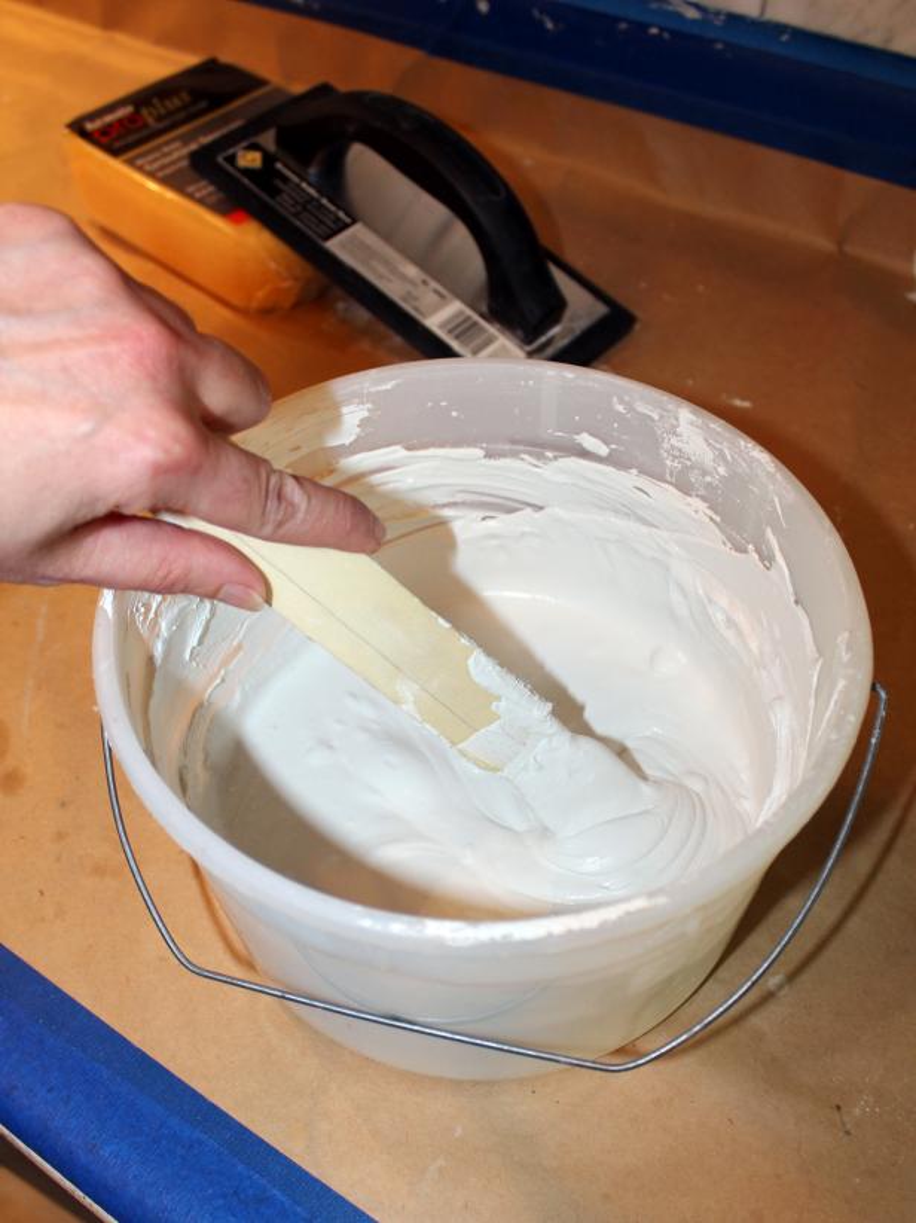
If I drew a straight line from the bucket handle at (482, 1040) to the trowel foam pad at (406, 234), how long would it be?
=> Approx. 398 mm.
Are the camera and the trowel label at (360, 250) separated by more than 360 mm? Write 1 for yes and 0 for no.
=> 1
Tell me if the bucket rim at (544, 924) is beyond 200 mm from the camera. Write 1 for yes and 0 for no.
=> 1
